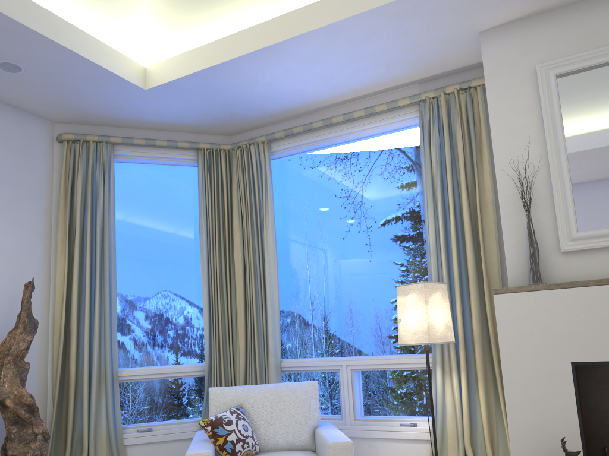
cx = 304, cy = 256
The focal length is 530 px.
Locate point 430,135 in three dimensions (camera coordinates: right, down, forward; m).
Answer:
(0.76, -0.73, 3.17)

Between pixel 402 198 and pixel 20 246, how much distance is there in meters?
2.41

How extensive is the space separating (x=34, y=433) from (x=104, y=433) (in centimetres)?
50

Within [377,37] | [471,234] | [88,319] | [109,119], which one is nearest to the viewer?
[377,37]

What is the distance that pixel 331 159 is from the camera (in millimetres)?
3645

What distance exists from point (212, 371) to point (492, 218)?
2.05m

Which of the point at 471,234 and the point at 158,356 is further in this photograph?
the point at 158,356

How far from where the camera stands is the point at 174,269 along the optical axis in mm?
3755

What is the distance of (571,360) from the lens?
2.31 metres

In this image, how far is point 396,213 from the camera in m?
3.37

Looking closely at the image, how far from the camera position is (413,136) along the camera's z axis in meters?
3.38

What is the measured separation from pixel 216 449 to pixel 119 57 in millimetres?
2255

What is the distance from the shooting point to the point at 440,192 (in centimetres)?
309

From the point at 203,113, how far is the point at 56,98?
90 cm

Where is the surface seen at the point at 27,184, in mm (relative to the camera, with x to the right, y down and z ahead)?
(-1766, -455, 3352)

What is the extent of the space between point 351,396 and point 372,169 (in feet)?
4.84

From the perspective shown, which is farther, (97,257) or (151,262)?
(151,262)

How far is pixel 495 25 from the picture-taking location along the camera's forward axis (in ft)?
8.96

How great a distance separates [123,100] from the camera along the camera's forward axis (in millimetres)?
3333

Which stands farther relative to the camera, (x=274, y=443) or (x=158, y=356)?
(x=158, y=356)

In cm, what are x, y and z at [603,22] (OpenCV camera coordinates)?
(143, -112, 251)

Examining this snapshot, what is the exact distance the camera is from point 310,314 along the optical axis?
358 centimetres

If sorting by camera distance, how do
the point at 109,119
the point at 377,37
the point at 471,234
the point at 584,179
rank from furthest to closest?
the point at 109,119 > the point at 471,234 > the point at 377,37 > the point at 584,179
